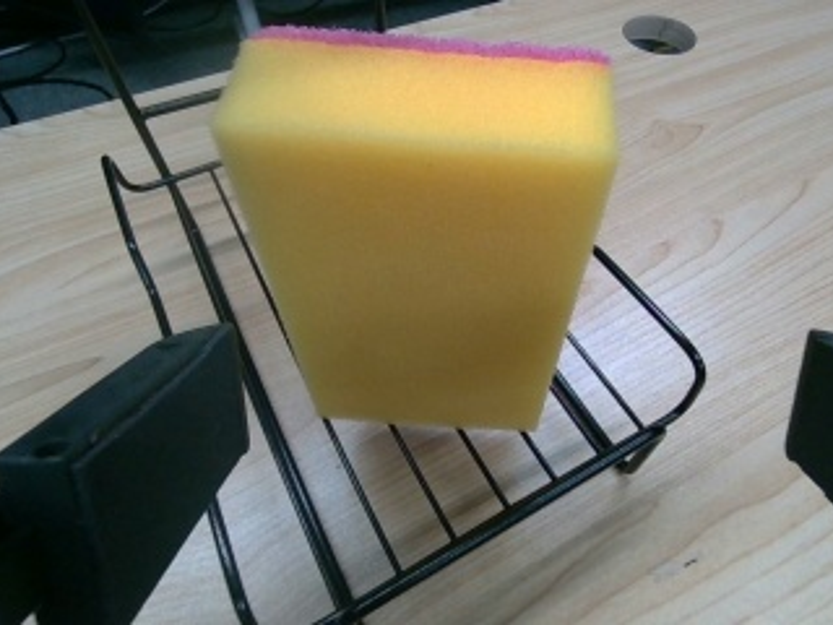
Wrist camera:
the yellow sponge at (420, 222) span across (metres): 0.066
